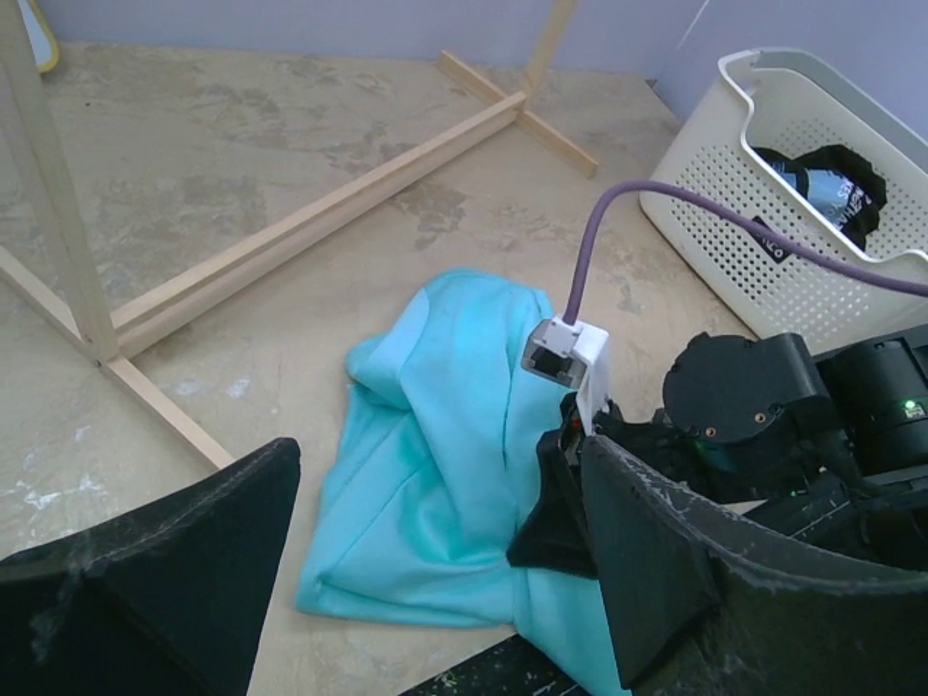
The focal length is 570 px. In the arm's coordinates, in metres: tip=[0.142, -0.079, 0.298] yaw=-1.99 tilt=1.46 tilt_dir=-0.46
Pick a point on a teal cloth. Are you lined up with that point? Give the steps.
Teal cloth: at (429, 489)
Spot straight below the gripper: (319, 632)
Gap right in the picture ~ 0.060 m
Gap up in the picture ~ 0.090 m
Picture right, in the arm's axes = (cos(yaw), sin(yaw)) = (cos(-1.99), sin(-1.99)) = (-0.407, -0.913)
Picture up, in the arm's axes = (-sin(yaw), cos(yaw)) = (0.913, -0.407)
Move = gap right * picture right + gap up * picture up = 0.060 * (-0.407, -0.913) + 0.090 * (0.913, -0.407) = (0.058, -0.091) m
Target = tip + move = (0.142, -0.079) + (0.058, -0.091) = (0.200, -0.170) m
Distance to move = sqrt(0.058**2 + (-0.091)**2) = 0.108 m
Lined up (within 0.02 m)? 0.108 >= 0.02, so no
